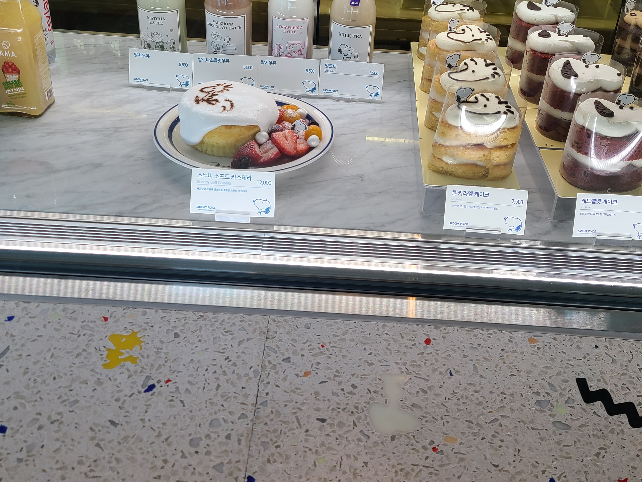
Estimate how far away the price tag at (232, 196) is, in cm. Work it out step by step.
Endpoints: (190, 189), (274, 195)
Real size ≈ 8.7 cm
Apparent size = √((274 − 190)² + (195 − 189)²) = 84 px
Focal length ≈ 760 px
Depth = focal length × real size ÷ apparent size = 760 × 8.7 ÷ 84 = 78.7 cm
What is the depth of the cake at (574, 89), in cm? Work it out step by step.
Endpoints: (541, 91), (620, 91)
Real size ≈ 9.5 cm
Apparent size = 620 − 541 = 79 px
Depth = focal length × real size ÷ apparent size = 760 × 9.5 ÷ 79 = 91.4 cm
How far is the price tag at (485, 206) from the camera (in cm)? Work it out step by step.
Endpoints: (444, 206), (525, 212)
Real size ≈ 8.3 cm
Apparent size = √((525 − 444)² + (212 − 206)²) = 81 px
Depth = focal length × real size ÷ apparent size = 760 × 8.3 ÷ 81 = 77.9 cm
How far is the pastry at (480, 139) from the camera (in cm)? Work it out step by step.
Endpoints: (488, 92), (466, 178)
Real size ≈ 9.6 cm
Apparent size = √((488 − 466)² + (178 − 92)²) = 89 px
Depth = focal length × real size ÷ apparent size = 760 × 9.6 ÷ 89 = 82.0 cm
